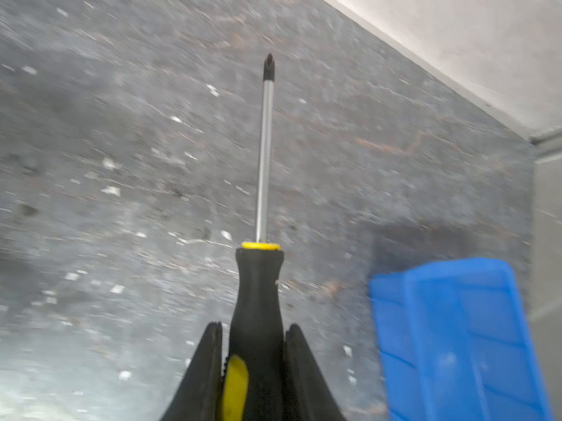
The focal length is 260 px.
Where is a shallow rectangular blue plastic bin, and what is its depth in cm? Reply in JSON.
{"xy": [456, 348], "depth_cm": 29.0}
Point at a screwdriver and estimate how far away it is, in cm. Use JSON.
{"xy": [252, 390], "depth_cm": 7.0}
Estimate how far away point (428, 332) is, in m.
0.286
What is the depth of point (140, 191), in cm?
24.5
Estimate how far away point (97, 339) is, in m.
0.211
